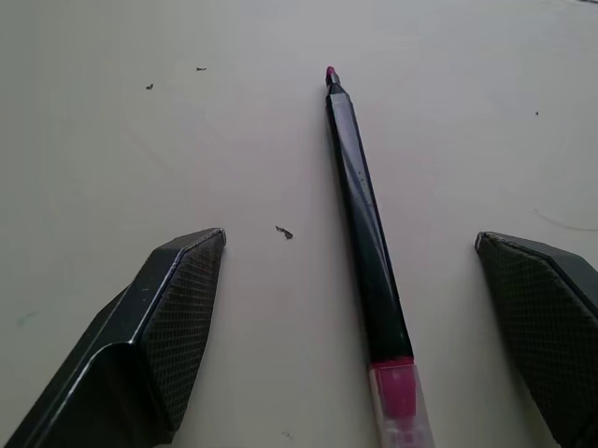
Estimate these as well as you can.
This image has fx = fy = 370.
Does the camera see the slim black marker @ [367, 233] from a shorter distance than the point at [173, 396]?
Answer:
No.
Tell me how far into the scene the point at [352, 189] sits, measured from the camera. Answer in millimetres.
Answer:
About 102 mm.
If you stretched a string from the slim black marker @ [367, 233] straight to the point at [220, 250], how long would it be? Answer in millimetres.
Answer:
About 40 mm.
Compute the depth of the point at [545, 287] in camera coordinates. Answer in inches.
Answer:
About 2.8 in.
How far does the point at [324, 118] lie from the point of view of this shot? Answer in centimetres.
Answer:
About 12.6 cm.
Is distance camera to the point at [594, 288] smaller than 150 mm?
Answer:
Yes.
